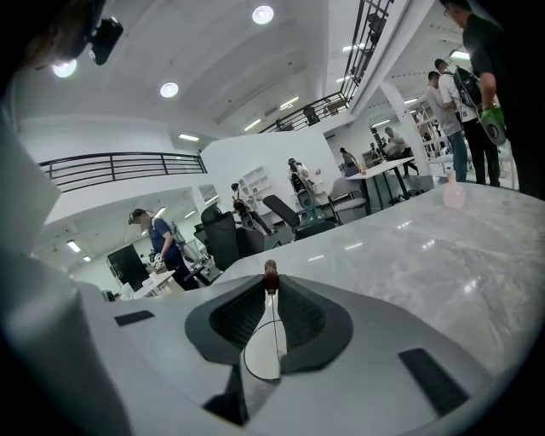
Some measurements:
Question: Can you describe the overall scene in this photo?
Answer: A wide-angle view shows a bright, mostly white indoor workspace with high ceilings, ceiling lights and black railings on an upper level. Several people are standing or working around tables and office chairs in the background. In front, a gripper holds an object with a brown end and a pale, flat part beside a glossy surface.

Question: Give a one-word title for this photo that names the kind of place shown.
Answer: Workspace

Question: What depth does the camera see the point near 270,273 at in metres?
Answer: I'd say 0.10 metres.

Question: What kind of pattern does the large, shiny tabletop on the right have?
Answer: Marble-like grey veining

